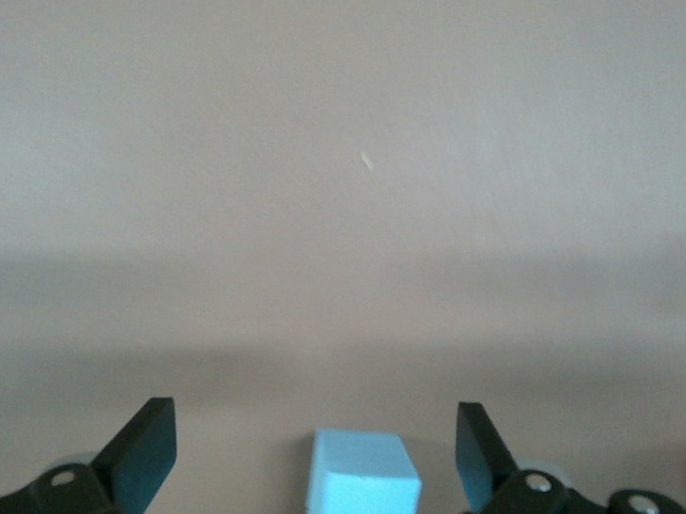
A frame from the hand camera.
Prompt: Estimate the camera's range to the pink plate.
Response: I can't tell, because I don't see any pink plate.

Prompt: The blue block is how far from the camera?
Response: about 26.5 cm

